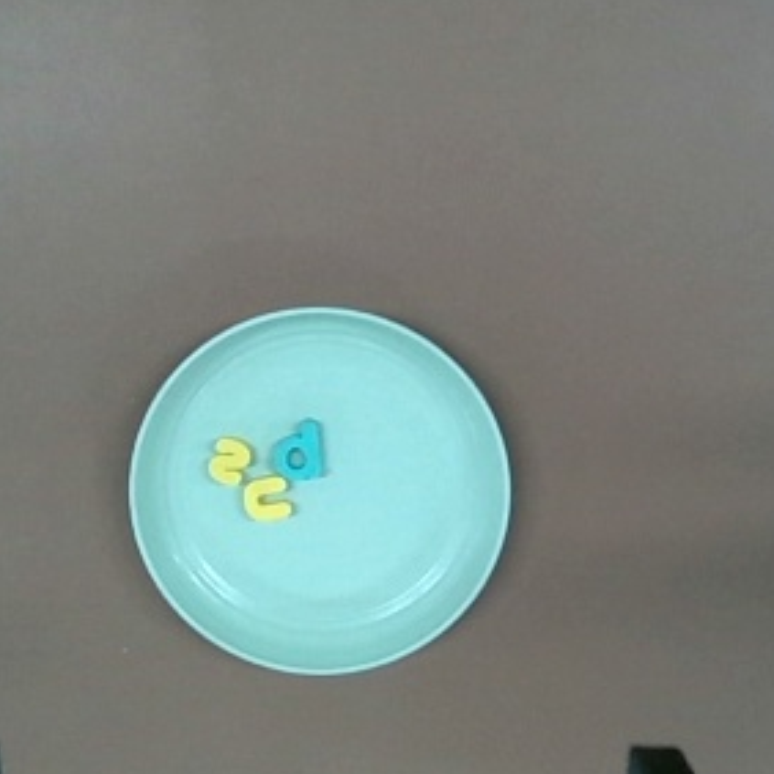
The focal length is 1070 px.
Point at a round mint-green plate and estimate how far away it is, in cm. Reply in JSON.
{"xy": [382, 550], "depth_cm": 58.1}
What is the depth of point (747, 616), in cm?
59.6
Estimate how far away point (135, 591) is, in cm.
59.0
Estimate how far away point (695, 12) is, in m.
0.538
